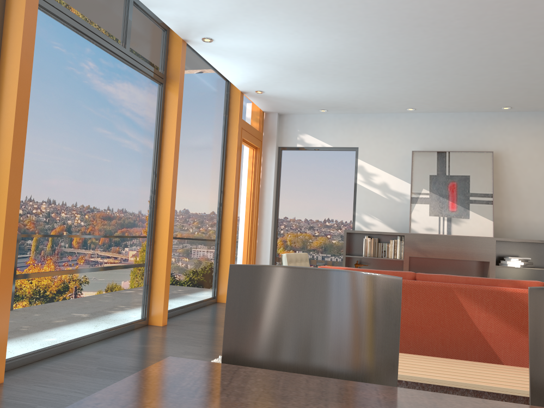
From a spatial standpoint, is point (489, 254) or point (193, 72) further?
point (489, 254)

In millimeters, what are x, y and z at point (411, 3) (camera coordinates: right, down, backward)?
(1237, -1771, -4248)

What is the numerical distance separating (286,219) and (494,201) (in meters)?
3.37

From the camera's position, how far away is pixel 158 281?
521cm

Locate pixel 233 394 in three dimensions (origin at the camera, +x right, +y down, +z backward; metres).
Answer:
(-0.08, 0.41, -1.04)

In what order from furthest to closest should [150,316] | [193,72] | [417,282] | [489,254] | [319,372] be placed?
[489,254] > [193,72] > [150,316] > [417,282] > [319,372]

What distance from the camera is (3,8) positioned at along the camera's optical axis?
3207 millimetres

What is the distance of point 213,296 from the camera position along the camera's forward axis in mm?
7016

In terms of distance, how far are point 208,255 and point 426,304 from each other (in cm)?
415

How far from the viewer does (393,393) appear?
1.11 metres

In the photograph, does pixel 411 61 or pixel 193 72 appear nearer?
pixel 411 61

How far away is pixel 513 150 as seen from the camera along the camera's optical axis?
7480mm

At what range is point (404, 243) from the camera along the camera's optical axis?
23.5 feet

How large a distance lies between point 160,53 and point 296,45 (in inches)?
59.0

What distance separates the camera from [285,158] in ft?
28.0

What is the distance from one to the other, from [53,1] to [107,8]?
2.46 ft

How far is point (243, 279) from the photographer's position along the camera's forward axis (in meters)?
1.38

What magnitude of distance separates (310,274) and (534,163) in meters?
7.18

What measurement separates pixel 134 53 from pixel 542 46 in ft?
13.7

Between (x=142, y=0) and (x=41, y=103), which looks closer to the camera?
(x=41, y=103)

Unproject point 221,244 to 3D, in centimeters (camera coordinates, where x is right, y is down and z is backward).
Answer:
(-74, 60, -712)

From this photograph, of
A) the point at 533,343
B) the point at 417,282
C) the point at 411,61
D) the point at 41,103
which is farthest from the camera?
the point at 411,61

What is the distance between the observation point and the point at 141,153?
16.4ft
